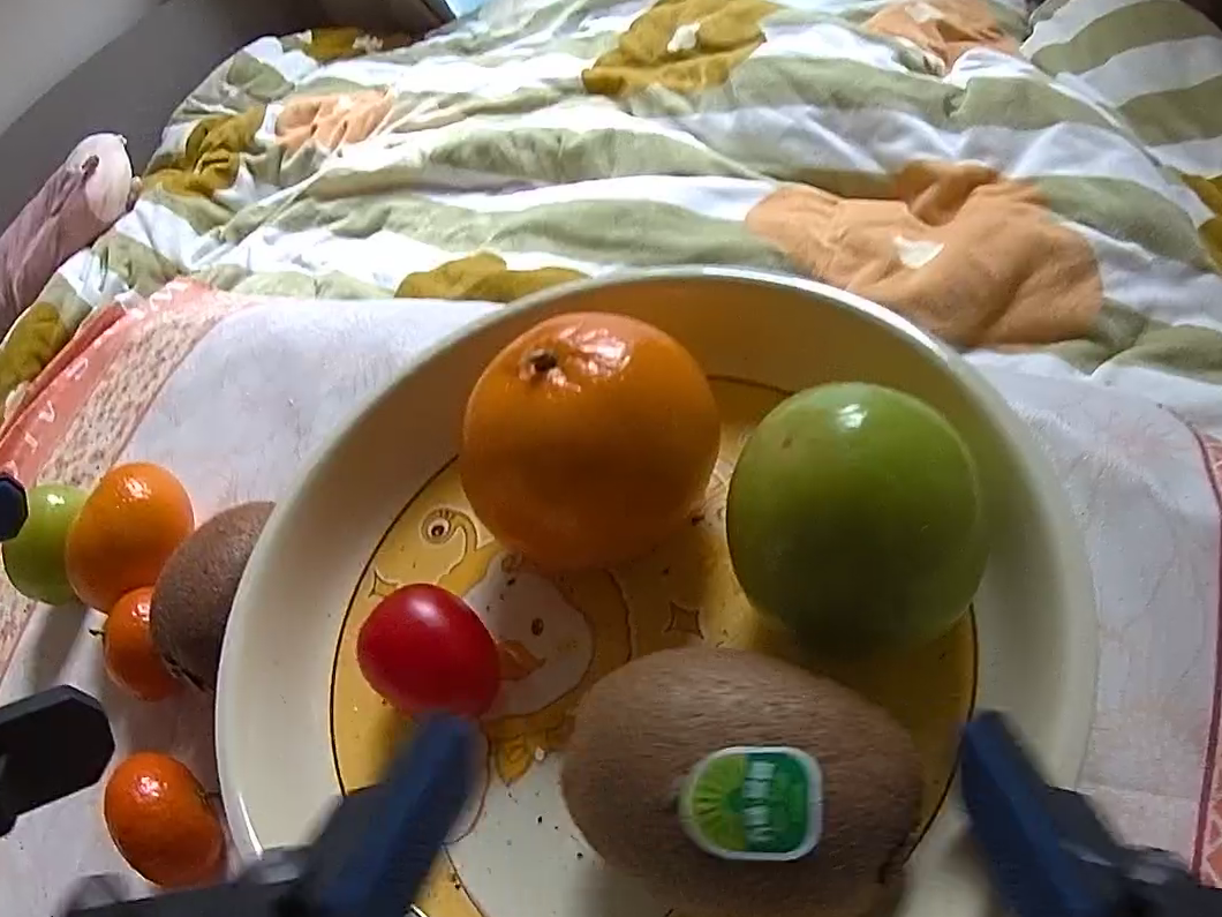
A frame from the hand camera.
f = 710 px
Input: Turn the image upside down: which of the green apple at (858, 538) or the brown fuzzy kiwi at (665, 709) would now appear higher?
A) the green apple
B) the brown fuzzy kiwi
Output: B
Input: If you slide a sheet of paper up over the printed photo from its bottom edge, which of the green apple or the brown fuzzy kiwi gets hidden first?
A) the brown fuzzy kiwi
B) the green apple
Output: A
Input: If you listed the objects in the order a Hebrew reader scans a line, which comes first, the green apple or the brown fuzzy kiwi?
A) the brown fuzzy kiwi
B) the green apple
Output: B
Input: Going straight to the red tomato at (422, 647) from the green apple, does the wrist move toward the image's right or left side?
A) left
B) right
Output: A
